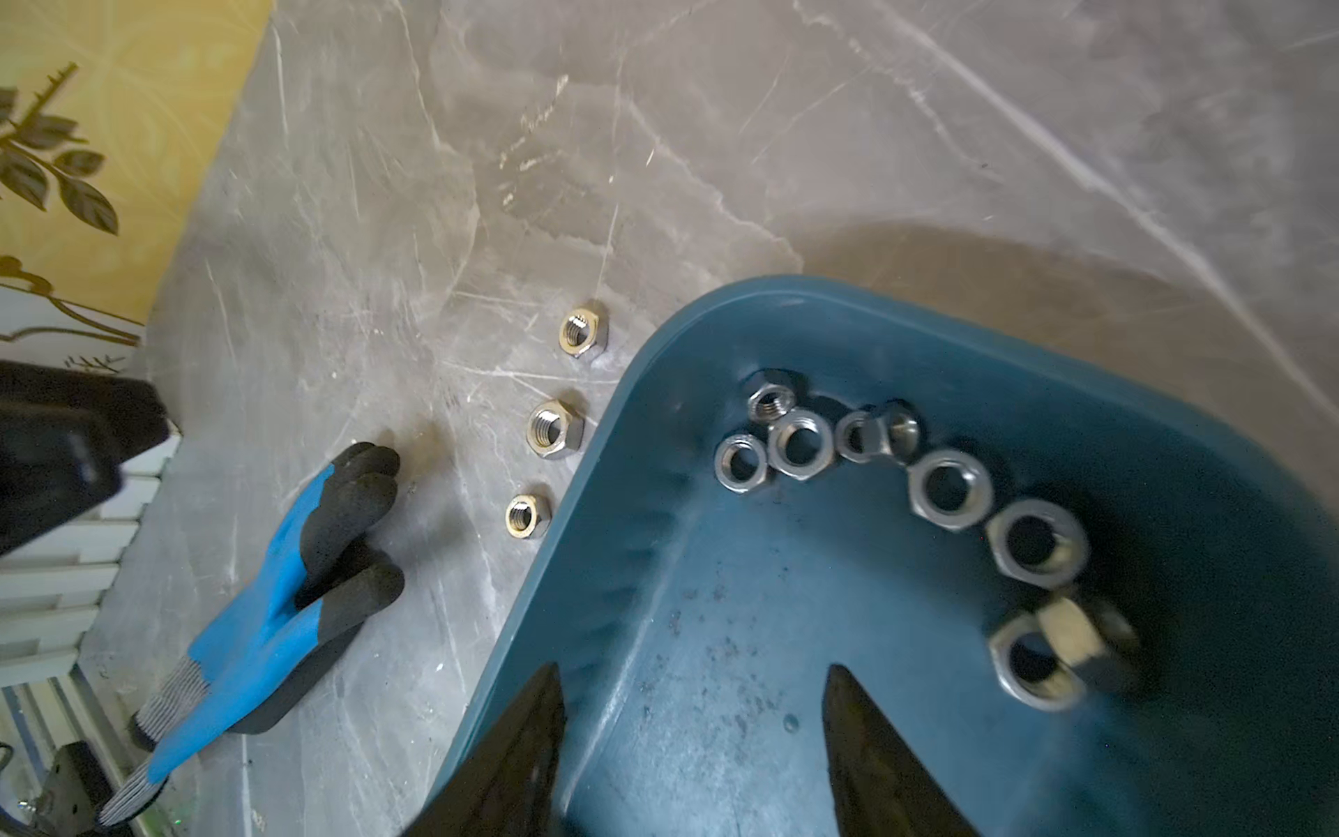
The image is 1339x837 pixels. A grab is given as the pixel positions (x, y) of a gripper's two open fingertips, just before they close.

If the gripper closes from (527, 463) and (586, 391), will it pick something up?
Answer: Yes

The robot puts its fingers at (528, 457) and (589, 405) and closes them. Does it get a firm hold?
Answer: Yes

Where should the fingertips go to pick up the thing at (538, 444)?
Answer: [[520, 473], [597, 385]]

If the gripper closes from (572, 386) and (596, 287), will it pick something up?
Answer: Yes

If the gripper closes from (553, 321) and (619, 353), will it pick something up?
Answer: No

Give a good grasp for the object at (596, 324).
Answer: [[563, 378], [607, 294]]

